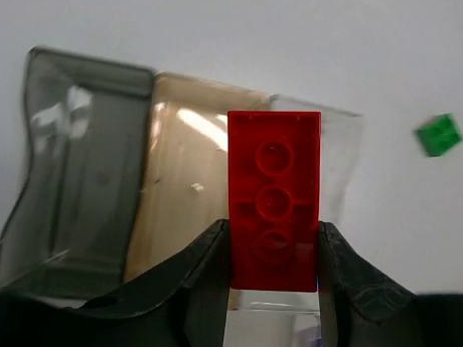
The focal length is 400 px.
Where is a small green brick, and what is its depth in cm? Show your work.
Location: (439, 136)
Opposite edges: (422, 144), (456, 126)
Span in pixels = sqrt((456 - 422)^2 + (144 - 126)^2) = 38 px
True span ≈ 3.7 cm
Depth = focal length * true span / span in pixels = 400 * 3.7 / 38 = 38.9 cm
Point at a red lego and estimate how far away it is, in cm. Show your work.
Location: (273, 146)
Opposite edges: (274, 112), (274, 290)
Span in pixels = 290 - 112 = 178 px
True span ≈ 6.1 cm
Depth = focal length * true span / span in pixels = 400 * 6.1 / 178 = 13.7 cm
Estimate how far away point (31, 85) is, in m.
0.255
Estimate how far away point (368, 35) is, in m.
0.382
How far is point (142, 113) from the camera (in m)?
0.328
